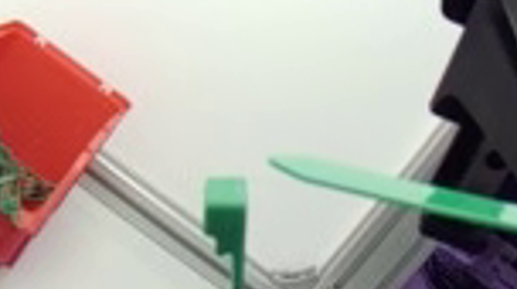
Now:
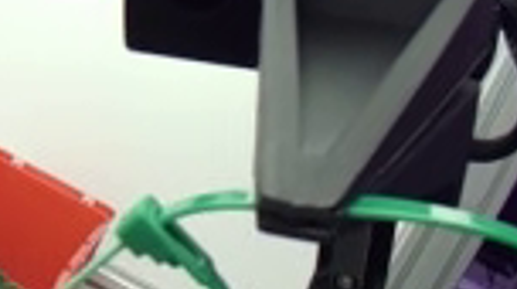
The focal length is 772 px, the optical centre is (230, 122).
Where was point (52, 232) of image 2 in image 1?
[66, 115]
